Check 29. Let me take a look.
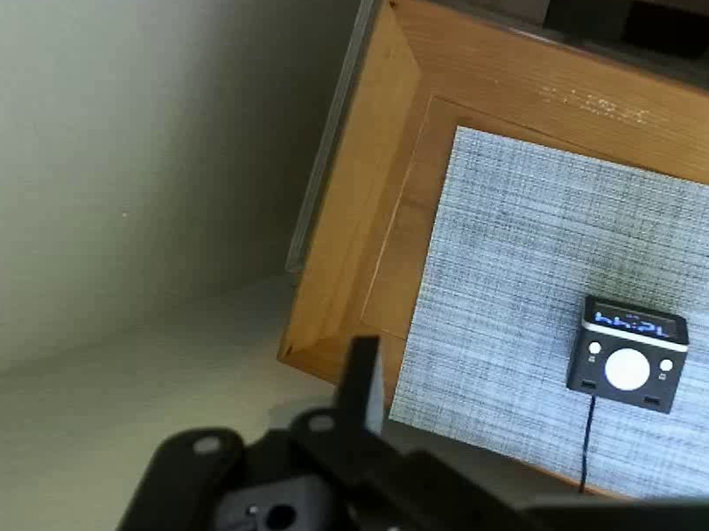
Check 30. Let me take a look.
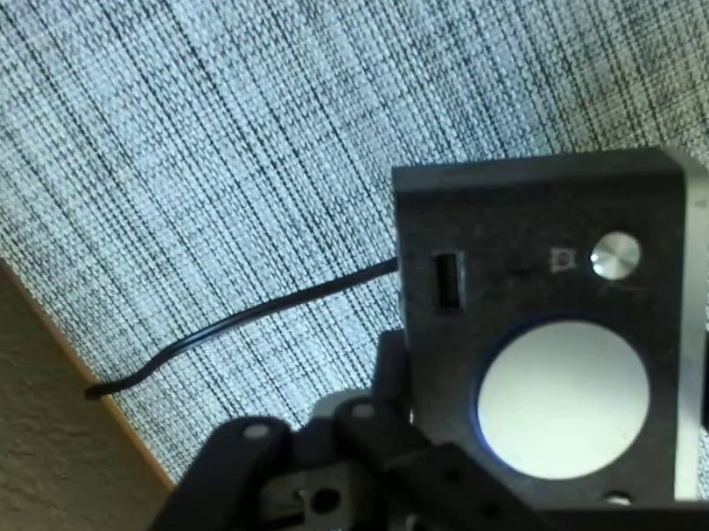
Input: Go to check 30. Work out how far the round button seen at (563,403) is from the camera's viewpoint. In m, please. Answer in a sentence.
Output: The depth is 0.143m.
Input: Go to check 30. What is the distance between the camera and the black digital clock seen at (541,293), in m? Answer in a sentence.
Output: I'd say 0.138m.
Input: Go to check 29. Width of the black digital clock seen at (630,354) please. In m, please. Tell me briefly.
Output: About 0.095m.
